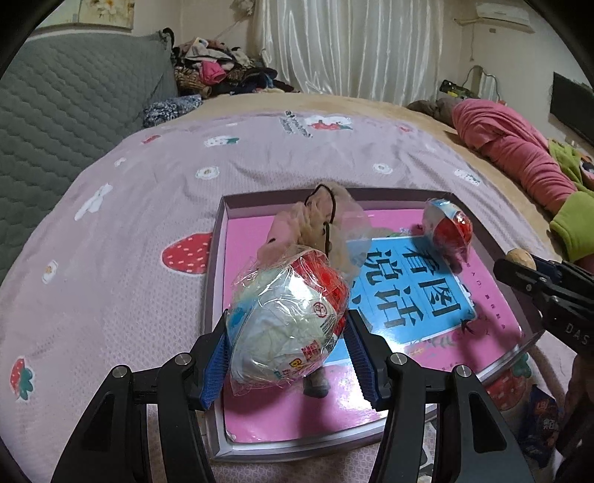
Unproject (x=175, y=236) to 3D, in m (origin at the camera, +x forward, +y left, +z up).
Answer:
(0.223, 0.127, 0.020)

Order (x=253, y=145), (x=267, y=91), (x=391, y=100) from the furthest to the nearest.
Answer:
(x=391, y=100)
(x=267, y=91)
(x=253, y=145)

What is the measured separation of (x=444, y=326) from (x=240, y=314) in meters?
0.174

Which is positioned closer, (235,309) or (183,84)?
(235,309)

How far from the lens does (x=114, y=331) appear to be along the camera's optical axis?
14.2cm

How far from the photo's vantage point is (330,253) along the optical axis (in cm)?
15.6

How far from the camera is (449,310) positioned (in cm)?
17.0

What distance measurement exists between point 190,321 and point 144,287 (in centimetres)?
6.1

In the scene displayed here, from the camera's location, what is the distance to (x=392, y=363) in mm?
72

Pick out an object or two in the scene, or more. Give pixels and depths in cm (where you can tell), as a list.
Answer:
- shallow pink-lined box (214,260): 17.3 cm
- grey quilted headboard (56,112)
- small snack packet (542,420)
- lilac strawberry-print blanket (130,223): 23.4 cm

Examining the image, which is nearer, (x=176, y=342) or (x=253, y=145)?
(x=176, y=342)

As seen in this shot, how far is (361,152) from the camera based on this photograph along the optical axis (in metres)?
0.379

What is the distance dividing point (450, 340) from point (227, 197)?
25.3cm

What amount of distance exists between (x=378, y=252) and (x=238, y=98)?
1223mm

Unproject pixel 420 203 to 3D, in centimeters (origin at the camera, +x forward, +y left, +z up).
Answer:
(26.6, -16.8, 6.8)

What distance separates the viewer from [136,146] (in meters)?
0.423

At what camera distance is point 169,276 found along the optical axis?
18.8 cm

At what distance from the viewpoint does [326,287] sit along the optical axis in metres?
0.092
